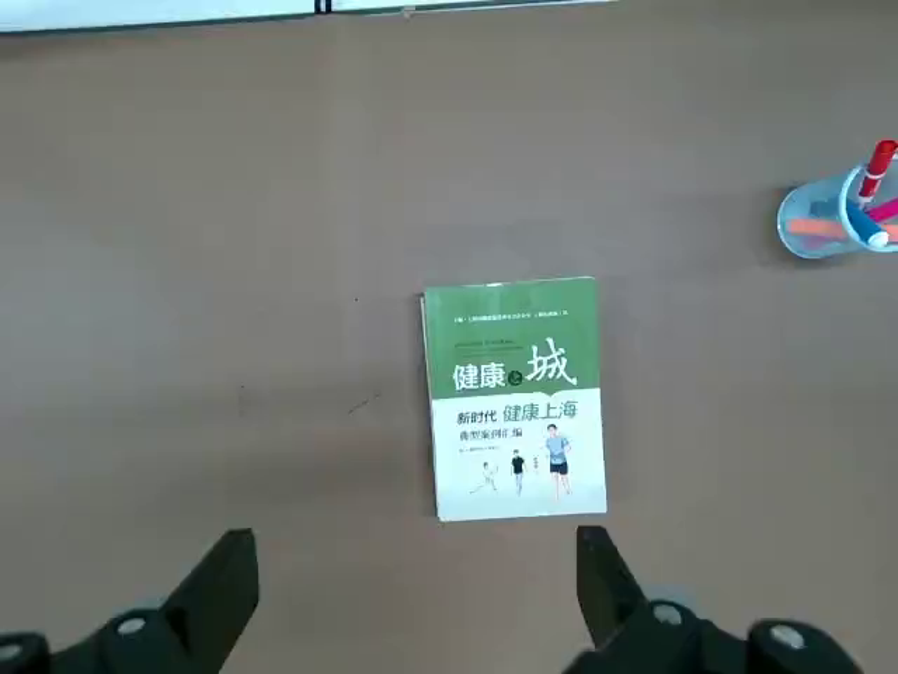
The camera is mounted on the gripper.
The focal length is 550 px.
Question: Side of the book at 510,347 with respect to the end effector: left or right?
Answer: right

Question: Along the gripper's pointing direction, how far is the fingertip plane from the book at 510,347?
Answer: about 0.398 metres

